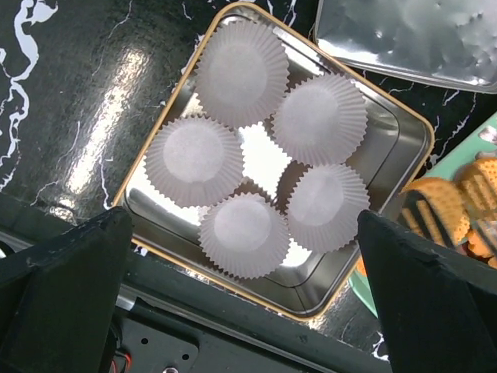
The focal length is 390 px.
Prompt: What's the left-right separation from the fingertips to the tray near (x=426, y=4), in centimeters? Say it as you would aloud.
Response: Fourteen centimetres right.

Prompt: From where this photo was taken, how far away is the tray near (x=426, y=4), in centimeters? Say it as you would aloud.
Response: Thirty-two centimetres.

